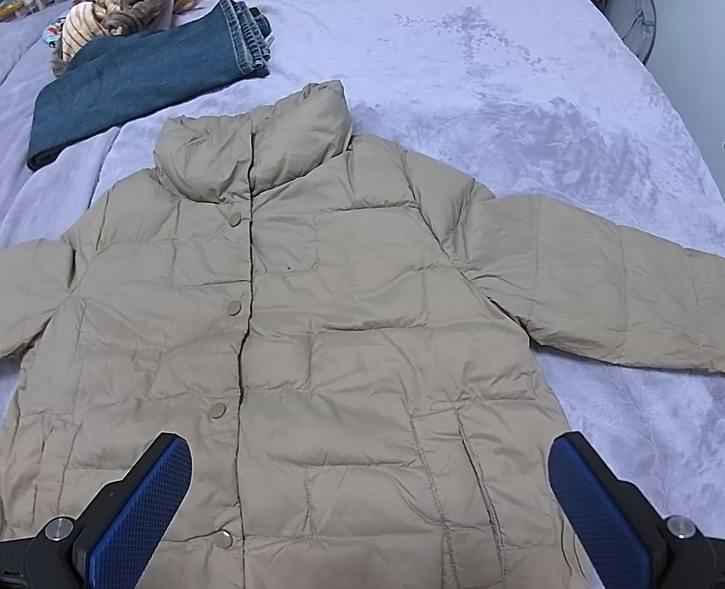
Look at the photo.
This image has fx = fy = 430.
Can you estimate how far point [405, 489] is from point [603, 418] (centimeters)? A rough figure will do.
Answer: Close to 20 cm.
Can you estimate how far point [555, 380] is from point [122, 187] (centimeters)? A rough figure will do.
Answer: Close to 52 cm.
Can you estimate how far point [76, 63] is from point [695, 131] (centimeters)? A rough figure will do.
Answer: Close to 183 cm.
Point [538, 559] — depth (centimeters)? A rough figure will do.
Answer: That's 26 cm.
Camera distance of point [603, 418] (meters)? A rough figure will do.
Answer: I'd estimate 0.33 m.
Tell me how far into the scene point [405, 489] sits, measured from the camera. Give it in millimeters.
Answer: 287 mm or so.
